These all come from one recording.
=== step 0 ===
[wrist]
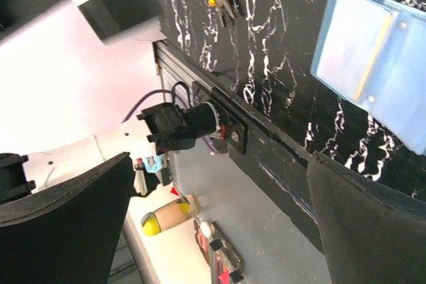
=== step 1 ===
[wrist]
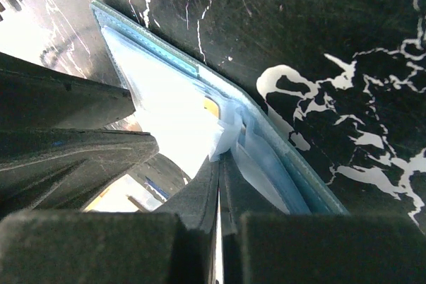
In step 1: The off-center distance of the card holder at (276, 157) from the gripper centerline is 2.0 cm to the right.
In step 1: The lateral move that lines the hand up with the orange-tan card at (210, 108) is 0.3 cm to the left.
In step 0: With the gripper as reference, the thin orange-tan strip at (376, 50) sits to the right.
